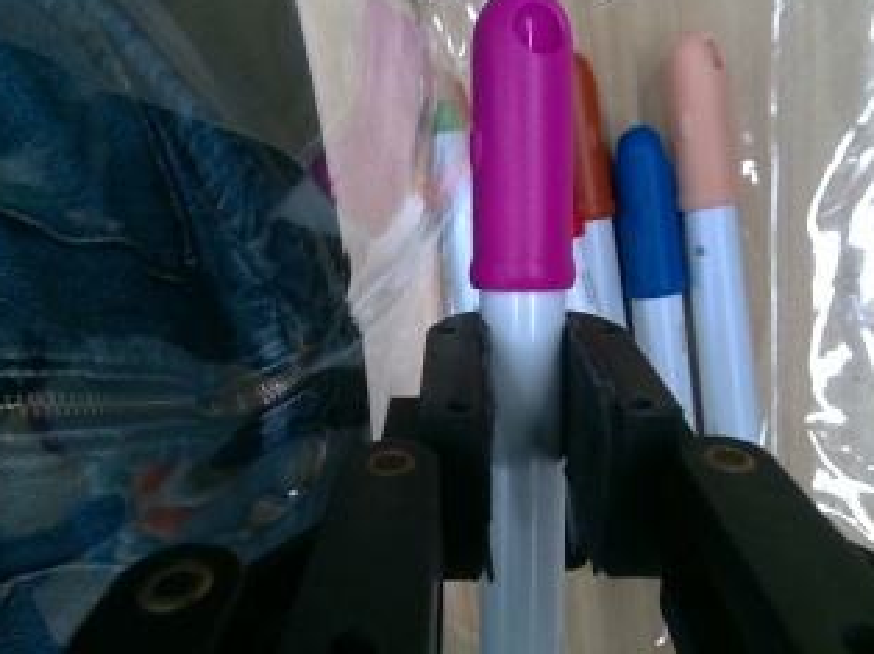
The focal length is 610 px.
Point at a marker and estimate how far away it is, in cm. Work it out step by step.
Position in the image: (694, 70)
Edges: (686, 241), (739, 236)
Span in pixels = √((739 - 686)² + (241 - 236)²) = 53 px
Actual span ≈ 1.4 cm
Distance from the camera = focal length · actual span / span in pixels = 610 · 1.4 / 53 = 16.1 cm
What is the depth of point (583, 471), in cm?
9.0
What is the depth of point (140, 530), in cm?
18.5
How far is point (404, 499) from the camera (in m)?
0.065
